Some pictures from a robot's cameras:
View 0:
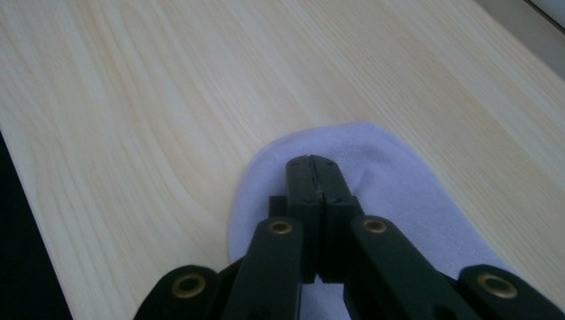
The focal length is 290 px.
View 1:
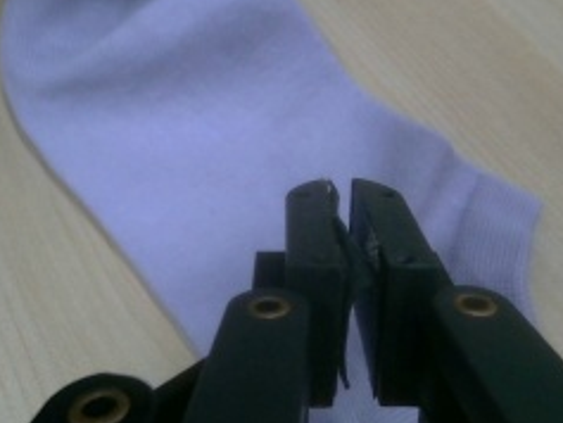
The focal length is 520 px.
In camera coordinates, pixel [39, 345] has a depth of 13.1 centimetres.
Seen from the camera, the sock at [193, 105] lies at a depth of 15.8 centimetres.
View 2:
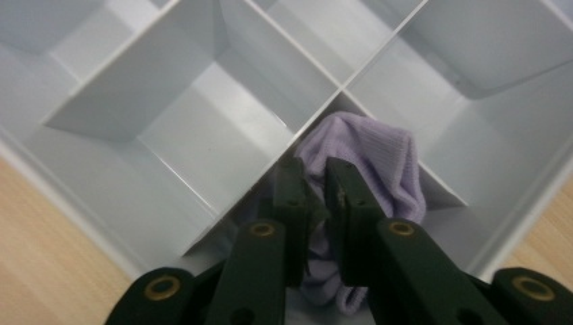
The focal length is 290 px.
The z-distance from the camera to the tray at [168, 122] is 14.8 centimetres.
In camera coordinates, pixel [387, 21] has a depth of 16.1 centimetres.
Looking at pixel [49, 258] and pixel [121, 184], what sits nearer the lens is pixel [121, 184].
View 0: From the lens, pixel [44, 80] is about 12.4 centimetres away.
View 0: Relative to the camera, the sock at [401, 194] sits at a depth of 10.4 centimetres.
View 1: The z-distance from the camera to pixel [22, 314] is 13.4 centimetres.
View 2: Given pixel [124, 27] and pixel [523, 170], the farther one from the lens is pixel [124, 27].
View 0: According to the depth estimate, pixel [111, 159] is 11.5 centimetres from the camera.
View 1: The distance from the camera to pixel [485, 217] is 14.4 centimetres.
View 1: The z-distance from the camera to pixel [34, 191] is 14.6 centimetres.
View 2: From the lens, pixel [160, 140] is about 14.8 centimetres away.
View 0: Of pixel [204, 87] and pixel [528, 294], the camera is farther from pixel [204, 87].
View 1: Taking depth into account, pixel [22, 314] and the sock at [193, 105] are 7.5 centimetres apart.
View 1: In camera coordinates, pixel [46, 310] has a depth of 13.5 centimetres.
